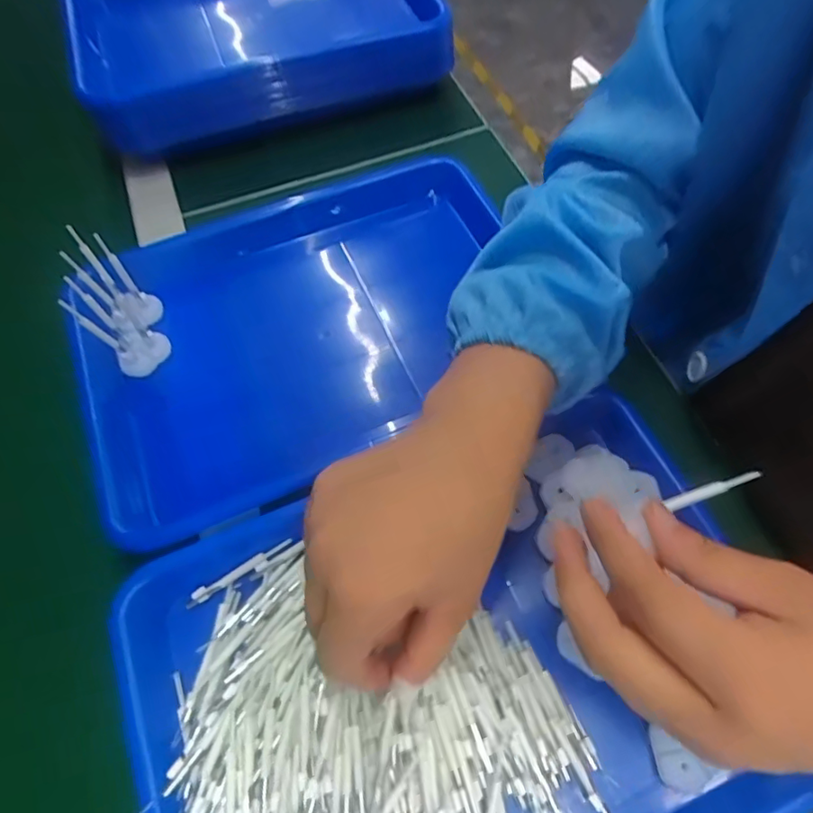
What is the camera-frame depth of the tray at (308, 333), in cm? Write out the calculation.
Edges: (75, 376), (499, 223)
Physical size parallel to the image plane ≈ 34.3 cm
Apparent size = √((499 − 75)² + (376 − 223)²) = 451 px
Focal length ≈ 550 px
Distance = focal length × physical size ÷ apparent size = 550 × 34.3 ÷ 451 = 41.8 cm
